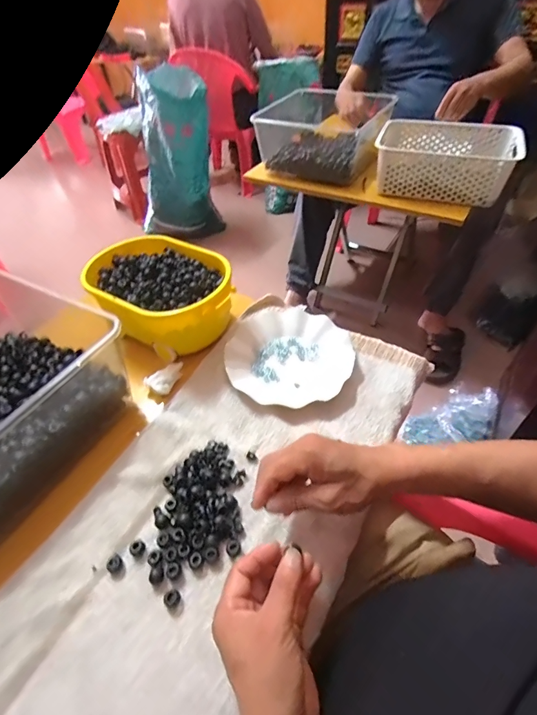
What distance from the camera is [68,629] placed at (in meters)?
0.352

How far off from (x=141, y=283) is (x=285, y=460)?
392 millimetres

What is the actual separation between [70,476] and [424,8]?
164.4 centimetres

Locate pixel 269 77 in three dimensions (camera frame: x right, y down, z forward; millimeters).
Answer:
(5, -1170, 1564)

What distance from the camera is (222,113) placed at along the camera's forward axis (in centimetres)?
186.8

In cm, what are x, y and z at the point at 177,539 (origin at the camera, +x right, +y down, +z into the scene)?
(-9.6, 19.2, 39.6)

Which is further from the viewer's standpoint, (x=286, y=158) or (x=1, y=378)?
(x=286, y=158)

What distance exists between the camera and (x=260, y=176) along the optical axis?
3.475 ft

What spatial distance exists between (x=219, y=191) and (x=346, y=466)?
221.4 centimetres

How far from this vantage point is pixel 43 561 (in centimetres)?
40.2

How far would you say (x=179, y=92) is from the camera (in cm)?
149.6

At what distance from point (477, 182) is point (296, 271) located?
2.087ft

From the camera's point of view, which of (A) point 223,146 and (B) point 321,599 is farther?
(A) point 223,146

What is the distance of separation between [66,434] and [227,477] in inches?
7.64

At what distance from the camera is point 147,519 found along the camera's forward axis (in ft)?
1.365

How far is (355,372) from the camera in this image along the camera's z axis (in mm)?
541

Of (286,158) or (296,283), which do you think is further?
(296,283)

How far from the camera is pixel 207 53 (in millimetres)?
1639

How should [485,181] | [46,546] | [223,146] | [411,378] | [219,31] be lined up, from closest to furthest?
1. [46,546]
2. [411,378]
3. [485,181]
4. [219,31]
5. [223,146]

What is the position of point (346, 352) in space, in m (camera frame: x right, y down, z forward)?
(0.114, -0.007, 0.549)

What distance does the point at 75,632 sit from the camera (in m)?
0.350

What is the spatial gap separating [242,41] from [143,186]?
0.792 metres

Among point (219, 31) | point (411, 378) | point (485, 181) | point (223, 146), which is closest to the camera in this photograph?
point (411, 378)
